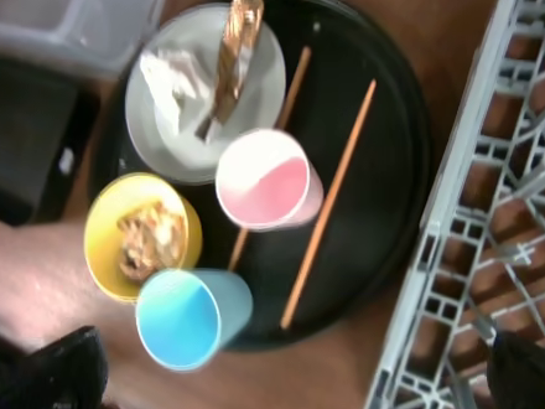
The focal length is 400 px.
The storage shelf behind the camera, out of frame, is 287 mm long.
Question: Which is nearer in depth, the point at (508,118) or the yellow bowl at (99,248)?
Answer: point at (508,118)

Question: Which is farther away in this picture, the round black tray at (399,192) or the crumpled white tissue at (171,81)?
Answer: crumpled white tissue

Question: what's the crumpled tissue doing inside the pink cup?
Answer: It's on the grey plate, not in the pink cup

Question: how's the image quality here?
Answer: Soft and slightly blurry

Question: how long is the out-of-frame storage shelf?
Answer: 287 mm

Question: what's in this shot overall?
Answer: A top-down view of a brown surface with a round black tray holding cups, a plate and thin wooden sticks, next to a light-colored plastic rack.

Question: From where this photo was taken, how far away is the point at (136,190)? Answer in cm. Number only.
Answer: 41.0

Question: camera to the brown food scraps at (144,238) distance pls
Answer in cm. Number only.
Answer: 41.6

